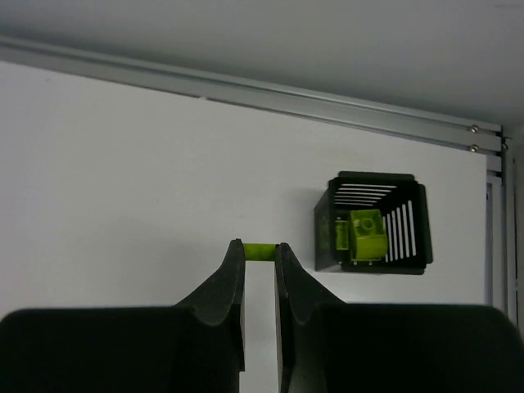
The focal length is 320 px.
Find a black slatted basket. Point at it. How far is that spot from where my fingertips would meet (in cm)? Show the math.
Where the fingertips would meet: at (261, 247), depth ~ 14.9 cm
Black slatted basket: at (394, 194), depth ~ 30.9 cm
Ahead = object depth - fingertip depth = 30.9 - 14.9 = 16.0 cm
Right of the fingertips ~ 12.4 cm
Down from the fingertips ~ -2.7 cm
Straight-line distance = sqrt(ahead**2 + right**2 + down**2) = sqrt(16.0**2 + 12.4**2 + (-2.7)**2) = 20.4 cm
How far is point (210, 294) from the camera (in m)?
0.08
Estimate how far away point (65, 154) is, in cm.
38.9
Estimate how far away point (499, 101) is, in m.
0.39
